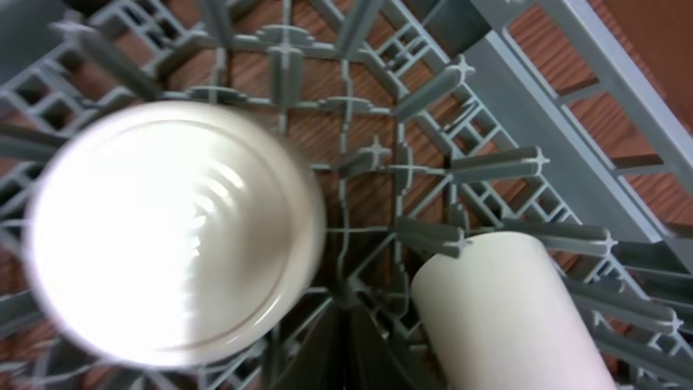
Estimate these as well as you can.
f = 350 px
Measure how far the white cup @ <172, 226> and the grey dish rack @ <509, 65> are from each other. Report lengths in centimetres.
18.5 cm
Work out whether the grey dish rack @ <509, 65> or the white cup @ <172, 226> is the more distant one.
The grey dish rack
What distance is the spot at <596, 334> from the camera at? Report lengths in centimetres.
24.0 cm
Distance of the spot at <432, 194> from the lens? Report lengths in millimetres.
225 mm
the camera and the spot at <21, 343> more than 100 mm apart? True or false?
True
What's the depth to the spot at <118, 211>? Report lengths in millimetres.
120 mm
